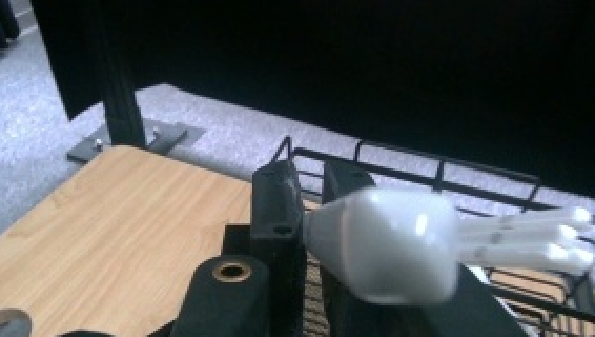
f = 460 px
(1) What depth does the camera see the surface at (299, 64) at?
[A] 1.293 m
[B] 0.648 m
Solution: [A] 1.293 m
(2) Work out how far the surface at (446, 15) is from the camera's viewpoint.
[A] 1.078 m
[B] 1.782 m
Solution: [A] 1.078 m
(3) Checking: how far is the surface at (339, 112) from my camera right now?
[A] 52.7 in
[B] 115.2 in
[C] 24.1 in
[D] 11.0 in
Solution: [A] 52.7 in
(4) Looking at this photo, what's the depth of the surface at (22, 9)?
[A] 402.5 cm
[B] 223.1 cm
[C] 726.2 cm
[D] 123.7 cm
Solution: [B] 223.1 cm
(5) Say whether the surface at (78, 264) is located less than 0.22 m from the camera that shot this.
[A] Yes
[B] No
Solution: [B] No
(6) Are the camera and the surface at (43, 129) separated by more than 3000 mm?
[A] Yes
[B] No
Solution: [B] No
